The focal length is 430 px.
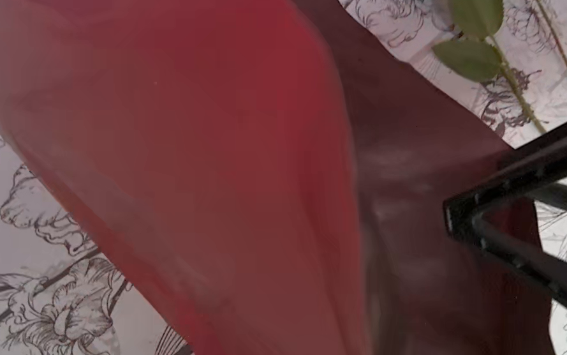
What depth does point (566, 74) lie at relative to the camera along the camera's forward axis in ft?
1.11

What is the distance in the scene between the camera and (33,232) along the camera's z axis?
1.098ft

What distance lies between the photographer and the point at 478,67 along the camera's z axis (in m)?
0.34

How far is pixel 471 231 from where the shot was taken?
0.15m

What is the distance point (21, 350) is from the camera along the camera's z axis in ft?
1.03

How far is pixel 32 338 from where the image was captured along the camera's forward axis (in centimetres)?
31.4

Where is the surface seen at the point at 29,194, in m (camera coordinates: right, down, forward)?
(-0.169, 0.012, 0.343)

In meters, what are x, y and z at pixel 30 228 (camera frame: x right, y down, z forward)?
(-0.165, 0.034, 0.336)

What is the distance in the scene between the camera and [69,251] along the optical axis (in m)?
0.33

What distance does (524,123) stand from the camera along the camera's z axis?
32.8 centimetres

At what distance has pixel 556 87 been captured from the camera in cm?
33.4

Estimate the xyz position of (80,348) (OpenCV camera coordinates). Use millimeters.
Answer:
(-127, 105, 310)
